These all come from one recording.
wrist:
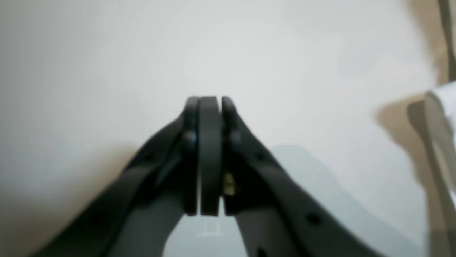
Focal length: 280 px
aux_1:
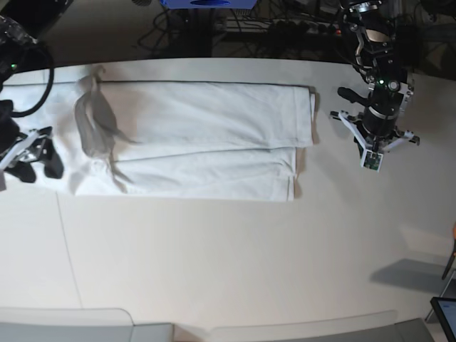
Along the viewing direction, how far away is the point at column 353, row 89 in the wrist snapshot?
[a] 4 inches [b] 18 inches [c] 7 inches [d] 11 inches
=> [c]
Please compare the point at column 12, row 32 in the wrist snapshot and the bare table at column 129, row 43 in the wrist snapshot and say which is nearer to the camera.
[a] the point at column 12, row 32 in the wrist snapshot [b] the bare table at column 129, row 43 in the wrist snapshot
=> [b]
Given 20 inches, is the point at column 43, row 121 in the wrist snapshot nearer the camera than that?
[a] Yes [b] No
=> [a]
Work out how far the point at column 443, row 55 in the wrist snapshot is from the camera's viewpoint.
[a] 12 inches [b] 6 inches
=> [b]
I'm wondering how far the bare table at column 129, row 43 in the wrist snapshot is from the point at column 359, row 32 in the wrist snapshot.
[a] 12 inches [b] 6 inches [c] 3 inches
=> [b]
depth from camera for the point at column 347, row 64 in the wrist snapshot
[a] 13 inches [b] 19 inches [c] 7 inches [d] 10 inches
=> [c]
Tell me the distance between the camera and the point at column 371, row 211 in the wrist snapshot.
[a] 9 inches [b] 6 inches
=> [b]
